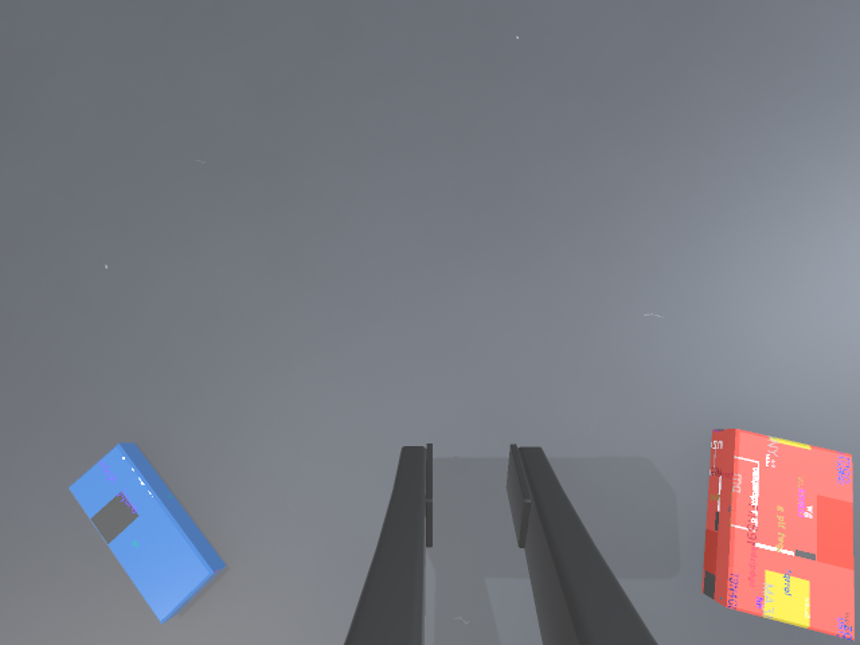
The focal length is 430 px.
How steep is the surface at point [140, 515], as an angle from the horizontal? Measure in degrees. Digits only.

0

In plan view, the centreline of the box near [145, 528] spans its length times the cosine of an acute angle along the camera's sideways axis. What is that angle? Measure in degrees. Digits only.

46

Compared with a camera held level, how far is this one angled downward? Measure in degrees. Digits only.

75

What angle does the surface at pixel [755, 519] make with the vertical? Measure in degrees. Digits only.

90

